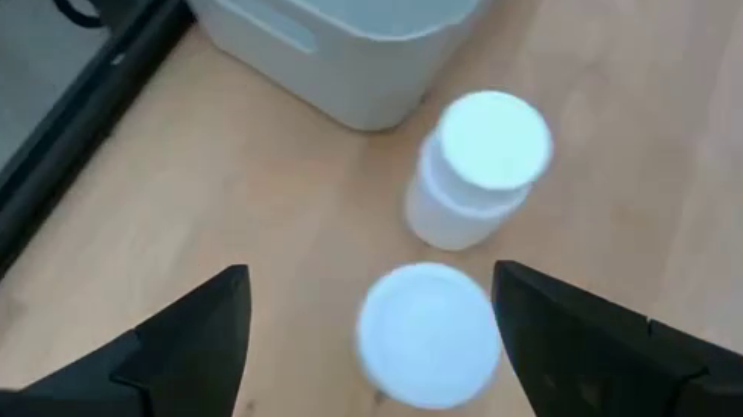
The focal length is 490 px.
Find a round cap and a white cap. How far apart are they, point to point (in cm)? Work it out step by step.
Round cap: at (495, 135), depth ≈ 15.5 cm
White cap: at (429, 339), depth ≈ 12.9 cm
Offset in the image plane ≈ 6.3 cm
Depth offset = 15.5 - 12.9 = 2.6 cm
Straight-line distance = sqrt(offset in the image plane^2 + depth offset^2) = sqrt(6.3^2 + 2.6^2) = 6.8 cm
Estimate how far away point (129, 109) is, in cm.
24.3
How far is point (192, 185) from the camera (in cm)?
22.8
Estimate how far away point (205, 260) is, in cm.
21.6
